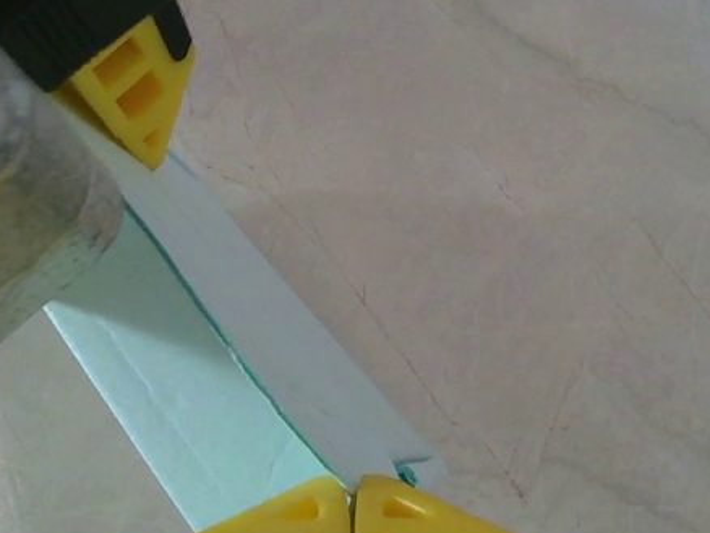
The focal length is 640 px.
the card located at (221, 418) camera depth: 12.9 centimeters.
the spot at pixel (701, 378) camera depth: 26.1 centimeters.
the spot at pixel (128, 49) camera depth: 12.6 centimeters.
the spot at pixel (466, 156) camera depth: 28.6 centimeters.
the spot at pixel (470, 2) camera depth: 31.4 centimeters.
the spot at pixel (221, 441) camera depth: 13.0 centimeters.
